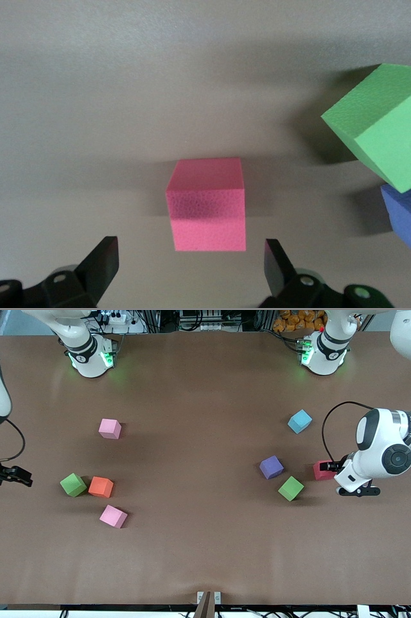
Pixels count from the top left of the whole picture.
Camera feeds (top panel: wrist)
<question>Does the red cube seen at column 207, row 203 measure wider than 1.8 inches across? Reply YES or NO.</question>
<answer>YES</answer>
<question>How far away from the viewer does the red cube seen at column 207, row 203 sit? Answer in a sentence.</question>
<answer>Looking through the camera, the red cube seen at column 207, row 203 is about 7.5 inches away.</answer>
